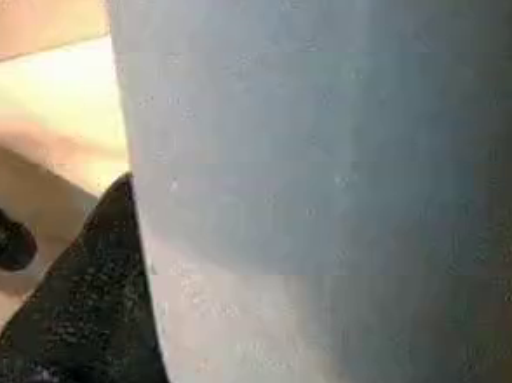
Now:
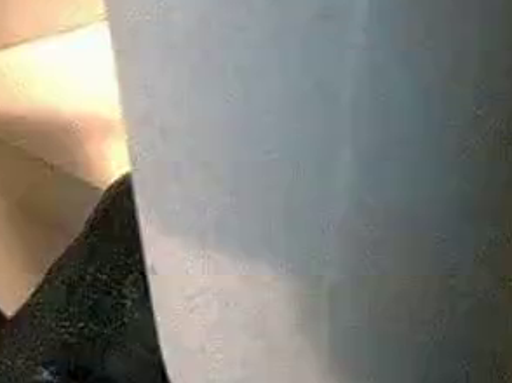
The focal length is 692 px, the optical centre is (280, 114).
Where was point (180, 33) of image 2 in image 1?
moved
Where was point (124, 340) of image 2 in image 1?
on the gripper
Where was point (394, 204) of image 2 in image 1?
moved
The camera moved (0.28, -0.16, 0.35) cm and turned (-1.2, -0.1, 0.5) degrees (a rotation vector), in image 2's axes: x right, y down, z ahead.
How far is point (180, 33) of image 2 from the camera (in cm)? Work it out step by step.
Same point in image 1: it moved, so can't triangulate
Depth by eye ~ 4.9 cm
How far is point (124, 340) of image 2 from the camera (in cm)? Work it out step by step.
Same point in image 1: it moves with the camera, so can't triangulate
Depth by eye ~ 7.2 cm
